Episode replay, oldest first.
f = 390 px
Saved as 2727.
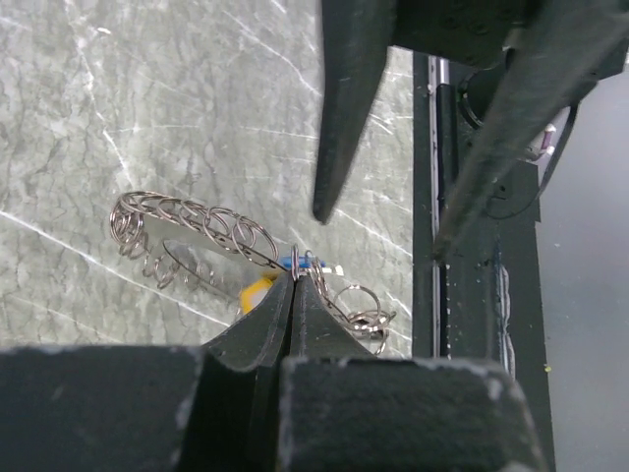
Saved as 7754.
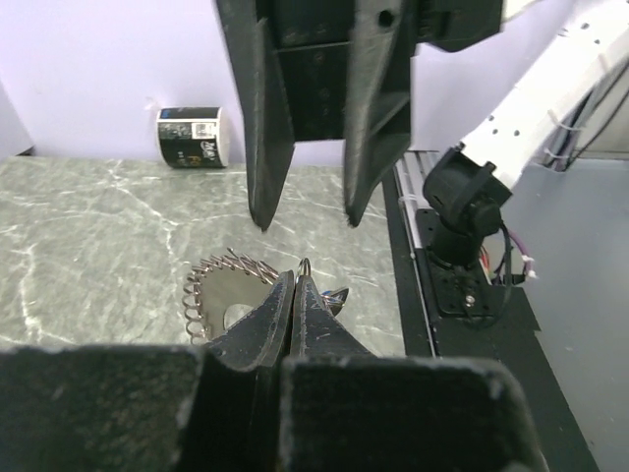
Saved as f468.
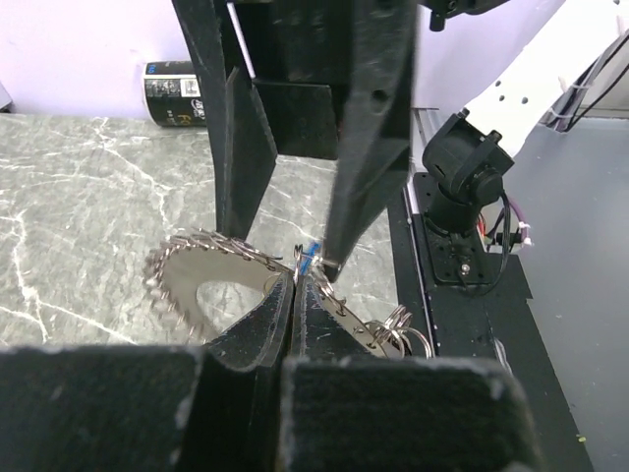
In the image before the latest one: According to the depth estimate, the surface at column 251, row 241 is 55.3 centimeters from the camera.
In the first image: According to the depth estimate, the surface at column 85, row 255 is 26.1 centimeters from the camera.
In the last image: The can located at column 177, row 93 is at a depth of 59.8 centimeters.
